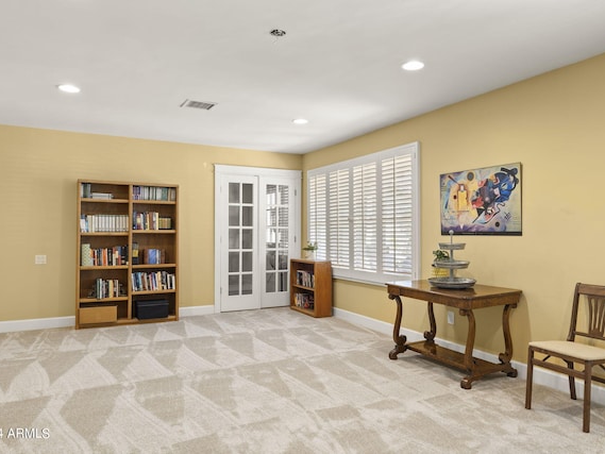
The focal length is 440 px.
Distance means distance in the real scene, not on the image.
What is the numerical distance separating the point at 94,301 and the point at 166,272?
0.95 metres

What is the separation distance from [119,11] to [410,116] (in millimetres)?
3201

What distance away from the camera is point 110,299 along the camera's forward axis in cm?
561

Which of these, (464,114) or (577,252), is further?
(464,114)

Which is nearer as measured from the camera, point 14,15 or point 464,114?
point 14,15

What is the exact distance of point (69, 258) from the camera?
5.72 metres

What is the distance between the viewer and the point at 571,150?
3.32 meters

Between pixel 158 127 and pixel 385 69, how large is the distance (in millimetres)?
3088

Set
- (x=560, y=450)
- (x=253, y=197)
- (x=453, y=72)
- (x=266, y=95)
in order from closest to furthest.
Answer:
(x=560, y=450) → (x=453, y=72) → (x=266, y=95) → (x=253, y=197)

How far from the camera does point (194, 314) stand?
6378 mm

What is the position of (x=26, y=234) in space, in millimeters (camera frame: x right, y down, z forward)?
(-3406, 92, 5504)

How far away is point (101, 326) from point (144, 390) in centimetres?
251

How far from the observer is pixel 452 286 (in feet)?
12.2

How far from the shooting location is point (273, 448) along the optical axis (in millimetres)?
2503

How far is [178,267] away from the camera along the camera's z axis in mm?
5944

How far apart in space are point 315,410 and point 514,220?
230 centimetres

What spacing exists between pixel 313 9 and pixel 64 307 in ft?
16.3

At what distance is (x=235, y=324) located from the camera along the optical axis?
18.9 feet

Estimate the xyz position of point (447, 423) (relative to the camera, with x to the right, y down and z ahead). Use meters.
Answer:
(0.93, 1.27, 2.81)

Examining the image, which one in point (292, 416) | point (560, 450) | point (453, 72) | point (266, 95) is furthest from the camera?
point (266, 95)

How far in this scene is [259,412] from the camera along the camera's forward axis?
3.00 meters

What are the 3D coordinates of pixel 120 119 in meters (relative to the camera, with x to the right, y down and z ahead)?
(-2.08, -1.23, 5.08)

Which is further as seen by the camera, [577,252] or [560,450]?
[577,252]
